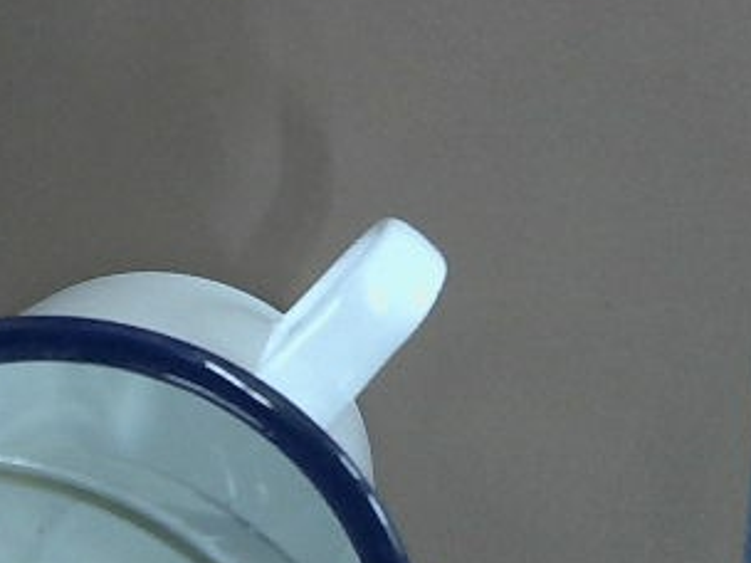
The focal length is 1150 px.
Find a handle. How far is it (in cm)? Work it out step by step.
Position in the image: (374, 297)
Edges: (314, 281), (393, 352)
Size in pixels = √((393 − 314)² + (352 − 281)²) = 106 px
Physical size ≈ 1.8 cm
Distance = focal length × physical size / size in pixels = 1150 × 1.8 / 106 = 19.5 cm
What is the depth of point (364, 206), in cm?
25.6
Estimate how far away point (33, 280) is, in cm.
25.8
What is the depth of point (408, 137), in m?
0.255
